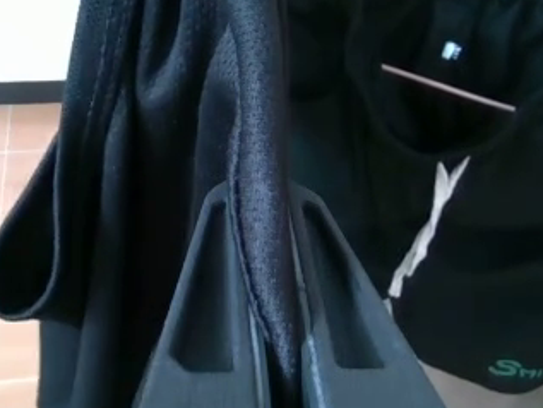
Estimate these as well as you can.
Estimate the camera's range to the spot at pixel [226, 220].
A. 108 millimetres B. 69 millimetres
Answer: A. 108 millimetres
Estimate the camera's range to the spot at pixel [101, 203].
A. 143 millimetres B. 247 millimetres C. 424 millimetres D. 83 millimetres
Answer: A. 143 millimetres
Estimate the camera's range to the spot at pixel [4, 345].
A. 2925 millimetres B. 765 millimetres C. 1870 millimetres D. 1196 millimetres
Answer: D. 1196 millimetres
Estimate the camera's range to the spot at pixel [172, 395].
A. 77 millimetres B. 46 millimetres
Answer: A. 77 millimetres
Estimate the camera's range to the spot at pixel [158, 194].
A. 935 millimetres B. 503 millimetres C. 146 millimetres D. 271 millimetres
Answer: C. 146 millimetres
Estimate the camera's range to the spot at pixel [465, 66].
A. 235 millimetres B. 478 millimetres C. 116 millimetres D. 972 millimetres
Answer: B. 478 millimetres
